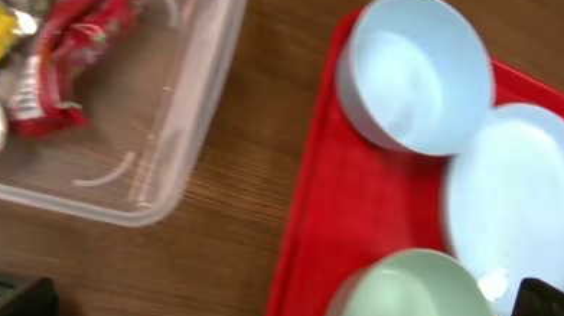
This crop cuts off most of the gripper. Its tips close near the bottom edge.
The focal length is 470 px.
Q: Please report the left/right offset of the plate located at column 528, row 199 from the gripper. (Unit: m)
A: 0.203 m to the right.
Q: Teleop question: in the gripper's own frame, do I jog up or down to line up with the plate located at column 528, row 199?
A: Down.
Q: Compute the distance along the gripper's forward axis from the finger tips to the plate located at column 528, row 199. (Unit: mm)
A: 263 mm.
